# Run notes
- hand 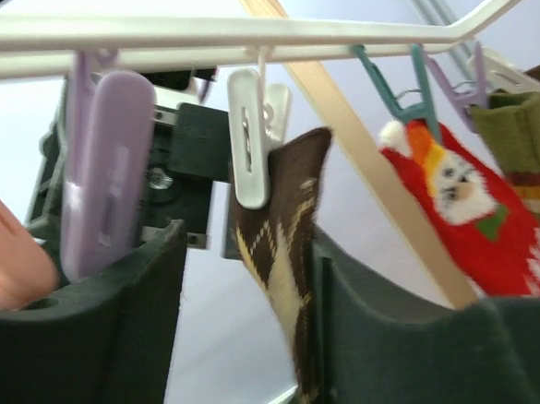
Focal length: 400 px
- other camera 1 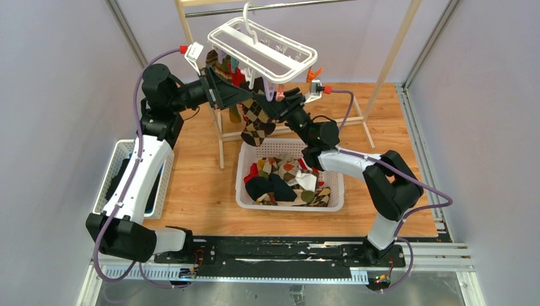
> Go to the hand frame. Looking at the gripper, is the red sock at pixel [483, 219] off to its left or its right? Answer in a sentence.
To center on the red sock at pixel [483, 219], the arm must translate right.
